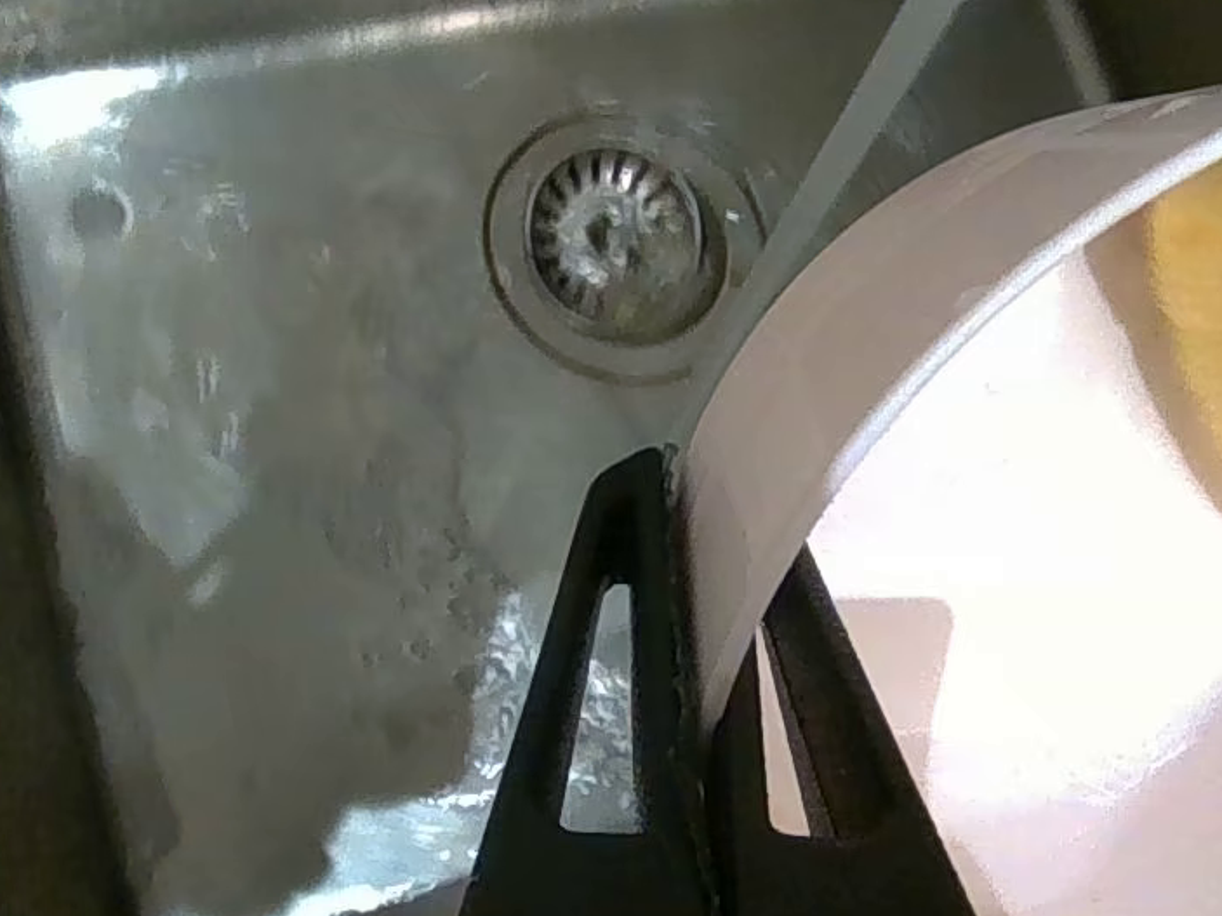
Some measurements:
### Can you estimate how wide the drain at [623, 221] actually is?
approximately 3.9 inches

